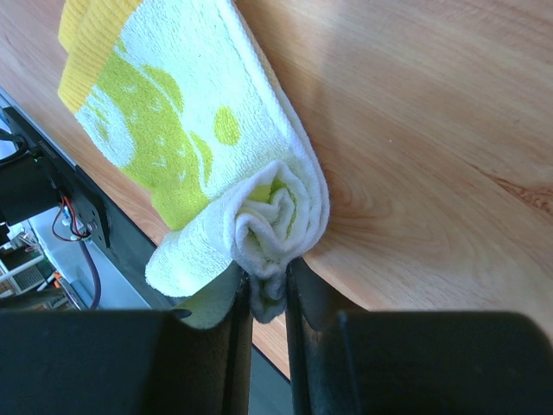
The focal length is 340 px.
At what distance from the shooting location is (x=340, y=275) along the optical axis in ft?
0.473

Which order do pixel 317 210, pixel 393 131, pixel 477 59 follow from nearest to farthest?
pixel 477 59 → pixel 393 131 → pixel 317 210

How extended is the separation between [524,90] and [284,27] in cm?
6.9

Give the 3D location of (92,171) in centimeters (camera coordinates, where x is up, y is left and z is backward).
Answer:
(3.1, 16.4, -30.3)

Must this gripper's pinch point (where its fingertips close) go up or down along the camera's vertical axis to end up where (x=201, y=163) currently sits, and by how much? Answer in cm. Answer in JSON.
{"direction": "up", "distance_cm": 3.9}

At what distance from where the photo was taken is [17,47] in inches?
11.14

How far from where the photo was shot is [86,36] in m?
0.142

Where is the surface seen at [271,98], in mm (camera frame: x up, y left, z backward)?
(35, 0, -109)

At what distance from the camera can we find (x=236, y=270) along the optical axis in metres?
0.109

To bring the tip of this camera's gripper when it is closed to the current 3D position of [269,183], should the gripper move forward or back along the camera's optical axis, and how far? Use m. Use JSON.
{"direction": "back", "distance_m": 0.031}

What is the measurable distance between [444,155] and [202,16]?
88 mm

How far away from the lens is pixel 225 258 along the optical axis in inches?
5.87

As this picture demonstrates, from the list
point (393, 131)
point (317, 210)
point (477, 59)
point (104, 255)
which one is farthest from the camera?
point (104, 255)

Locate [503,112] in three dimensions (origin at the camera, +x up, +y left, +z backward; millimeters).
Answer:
(22, -55, -78)

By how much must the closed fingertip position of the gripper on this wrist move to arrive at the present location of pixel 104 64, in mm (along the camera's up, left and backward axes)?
(84, 75, -1)

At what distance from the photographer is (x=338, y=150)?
0.376ft

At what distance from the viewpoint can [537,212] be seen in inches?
3.26

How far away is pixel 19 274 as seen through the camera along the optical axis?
11.681 feet

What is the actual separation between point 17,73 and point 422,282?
0.392 meters

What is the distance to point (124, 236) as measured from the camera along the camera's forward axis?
12.56 inches

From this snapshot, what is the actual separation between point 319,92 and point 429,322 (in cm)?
8.9

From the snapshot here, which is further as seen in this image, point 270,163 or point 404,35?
point 270,163

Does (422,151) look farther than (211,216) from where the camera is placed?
No

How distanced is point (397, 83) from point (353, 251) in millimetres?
66

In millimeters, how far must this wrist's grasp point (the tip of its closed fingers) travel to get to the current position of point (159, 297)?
221
